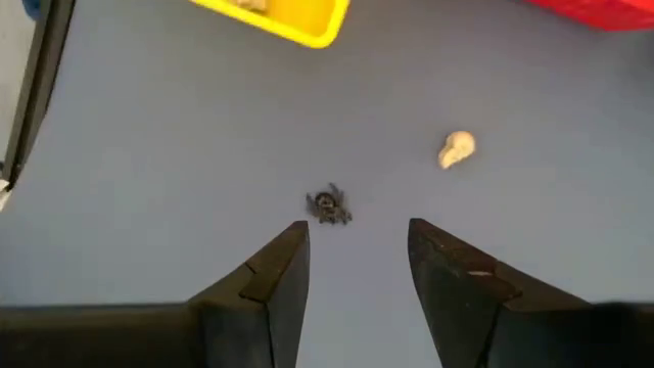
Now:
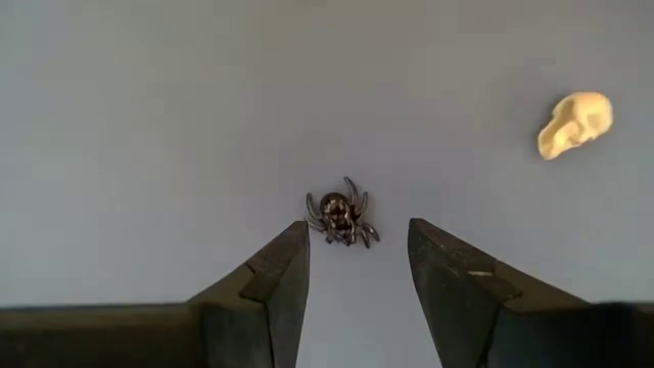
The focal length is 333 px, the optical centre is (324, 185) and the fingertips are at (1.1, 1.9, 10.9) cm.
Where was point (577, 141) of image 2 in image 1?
[457, 159]
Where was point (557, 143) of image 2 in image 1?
[445, 161]
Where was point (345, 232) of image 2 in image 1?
[331, 215]
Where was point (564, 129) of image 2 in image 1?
[449, 152]
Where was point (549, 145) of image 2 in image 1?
[442, 161]
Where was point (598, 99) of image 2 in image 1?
[466, 136]
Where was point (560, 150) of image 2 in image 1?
[448, 164]
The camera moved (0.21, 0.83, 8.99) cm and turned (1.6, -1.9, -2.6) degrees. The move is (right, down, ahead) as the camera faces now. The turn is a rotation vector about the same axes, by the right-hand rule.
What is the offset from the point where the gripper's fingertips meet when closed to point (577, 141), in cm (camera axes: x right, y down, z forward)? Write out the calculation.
Match in image 1: (457, 159)
Lens distortion: small
With the camera's turn undone = (457, 159) rotated by (-1.6, 1.9, 2.6) degrees = (471, 174)
Shift in x = 471 - 577 = -106 px
Pixels from centre = 471 - 324 = 147 px
Depth = (focal length · move right - pixels from centre · move ahead) / shift = (333 · 0.21 - 147 · 8.99) / (-106) = (69.93 - 1321.53) / (-106) = -1251.6 / (-106) = 11.8 cm
Right of the camera = (x - centre x) · depth / focal length = (577 - 324) · 11.8 / 333 = 9.0 cm
Down from the camera = (y - centre y) · depth / focal length = (141 - 185) · 11.8 / 333 = -1.6 cm
From the fingertips = (right, down, depth) - fingertips = (9.0, -1.6, 11.8) - (1.1, 1.9, 10.9) = (7.9, -3.5, 0.9) cm
Would the fingertips close on that exact spot? no
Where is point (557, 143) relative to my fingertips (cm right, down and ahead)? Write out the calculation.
Match in image 1: (445, 161)
Lens distortion: small
With the camera's turn undone = (445, 161) rotated by (-1.6, 1.9, 2.6) degrees = (458, 176)
Shift in x = 458 - 557 = -99 px
Pixels from centre = 458 - 324 = 134 px
Depth = (focal length · move right - pixels from centre · move ahead) / shift = (333 · 0.21 - 134 · 8.99) / (-99) = (69.93 - 1204.66) / (-99) = -1134.73 / (-99) = 11.5 cm
Right of the camera = (x - centre x) · depth / focal length = (557 - 324) · 11.5 / 333 = 8.0 cm
Down from the camera = (y - centre y) · depth / focal length = (143 - 185) · 11.5 / 333 = -1.5 cm
From the fingertips = (right, down, depth) - fingertips = (8.0, -1.5, 11.5) - (1.1, 1.9, 10.9) = (6.9, -3.4, 0.6) cm
Would the fingertips close on that exact spot? no
